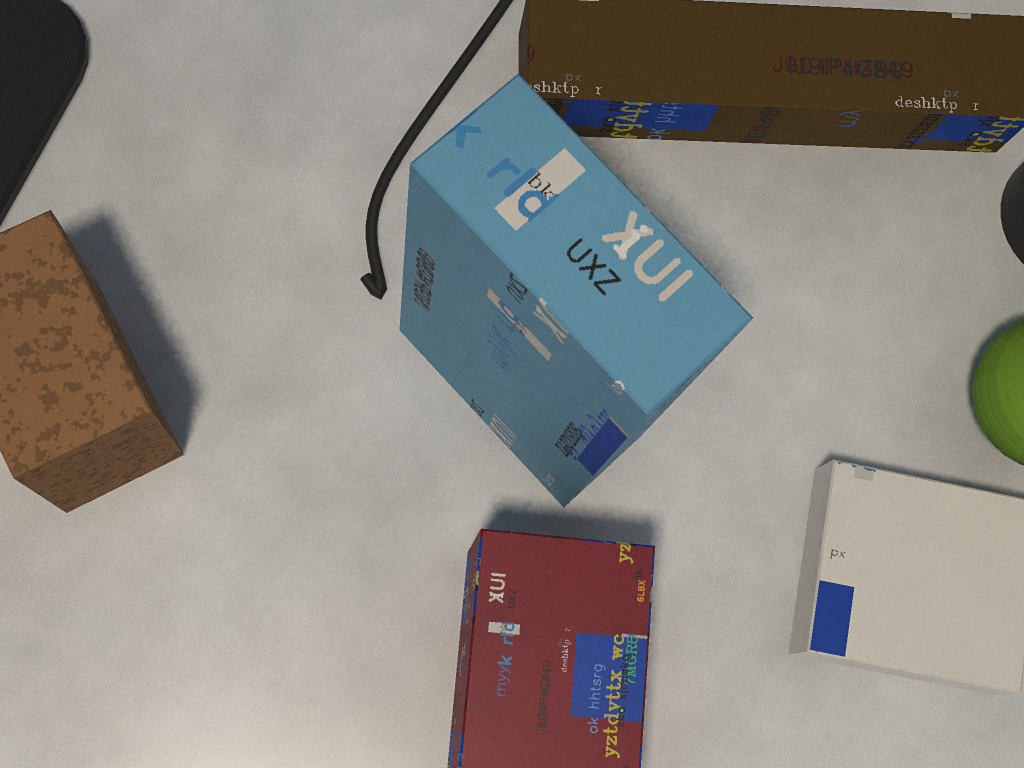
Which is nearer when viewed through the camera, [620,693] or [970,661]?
[620,693]

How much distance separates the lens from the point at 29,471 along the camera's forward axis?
466mm

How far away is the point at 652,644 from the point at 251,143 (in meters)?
0.250

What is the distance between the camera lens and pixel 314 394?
0.563 metres

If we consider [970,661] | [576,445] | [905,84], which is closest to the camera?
[576,445]

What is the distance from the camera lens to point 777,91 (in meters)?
0.566

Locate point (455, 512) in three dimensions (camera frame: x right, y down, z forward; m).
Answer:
(-0.021, 0.049, 0.558)

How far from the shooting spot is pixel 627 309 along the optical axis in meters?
0.394

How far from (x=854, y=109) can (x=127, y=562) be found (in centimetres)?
32.4

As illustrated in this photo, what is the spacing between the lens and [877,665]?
21.03 inches

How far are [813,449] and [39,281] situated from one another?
0.294 meters

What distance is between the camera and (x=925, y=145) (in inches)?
23.73

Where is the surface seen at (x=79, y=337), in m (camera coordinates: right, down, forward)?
(-0.139, -0.015, 0.475)

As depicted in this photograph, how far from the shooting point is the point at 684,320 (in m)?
0.394

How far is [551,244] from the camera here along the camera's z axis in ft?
1.298

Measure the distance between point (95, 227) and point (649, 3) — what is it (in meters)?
0.231

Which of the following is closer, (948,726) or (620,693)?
(620,693)

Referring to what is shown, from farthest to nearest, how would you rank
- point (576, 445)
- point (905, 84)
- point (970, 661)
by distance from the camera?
point (905, 84)
point (970, 661)
point (576, 445)

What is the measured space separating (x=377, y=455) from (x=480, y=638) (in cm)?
10.8

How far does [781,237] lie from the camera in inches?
23.39

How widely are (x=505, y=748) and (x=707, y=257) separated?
0.724 ft

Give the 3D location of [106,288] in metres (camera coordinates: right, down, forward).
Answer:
(-0.156, -0.037, 0.565)
